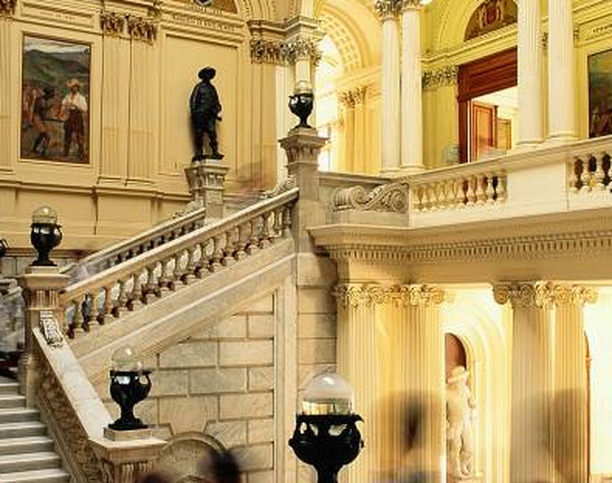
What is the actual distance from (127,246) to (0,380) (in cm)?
402

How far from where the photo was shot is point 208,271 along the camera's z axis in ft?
36.9

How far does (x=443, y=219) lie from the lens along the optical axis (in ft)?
41.7

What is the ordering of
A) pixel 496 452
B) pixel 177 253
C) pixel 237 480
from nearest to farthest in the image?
1. pixel 237 480
2. pixel 177 253
3. pixel 496 452

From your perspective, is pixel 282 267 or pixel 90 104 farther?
pixel 90 104

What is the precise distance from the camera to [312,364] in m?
12.3

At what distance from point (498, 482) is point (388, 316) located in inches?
211

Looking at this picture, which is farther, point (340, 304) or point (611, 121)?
point (611, 121)

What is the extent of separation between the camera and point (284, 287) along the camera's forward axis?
12.1 m

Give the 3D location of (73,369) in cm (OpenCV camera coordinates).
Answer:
(-279, 154, 928)

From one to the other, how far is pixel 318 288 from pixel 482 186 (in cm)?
305

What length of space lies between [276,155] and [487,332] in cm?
667

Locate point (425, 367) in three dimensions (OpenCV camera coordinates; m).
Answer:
(2.02, 2.14, 13.17)

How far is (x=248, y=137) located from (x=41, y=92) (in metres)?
4.99

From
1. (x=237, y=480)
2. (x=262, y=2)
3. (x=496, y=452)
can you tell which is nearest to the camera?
(x=237, y=480)

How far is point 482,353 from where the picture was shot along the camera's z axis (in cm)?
1696

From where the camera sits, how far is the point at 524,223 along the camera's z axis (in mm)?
10770

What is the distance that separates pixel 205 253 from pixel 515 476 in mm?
5435

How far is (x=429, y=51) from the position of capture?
808 inches

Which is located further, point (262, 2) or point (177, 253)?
point (262, 2)

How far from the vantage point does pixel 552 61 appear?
483 inches

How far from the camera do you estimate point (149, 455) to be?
7.83 m

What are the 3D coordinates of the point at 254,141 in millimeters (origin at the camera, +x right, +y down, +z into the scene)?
(-1261, -2448, 19238)
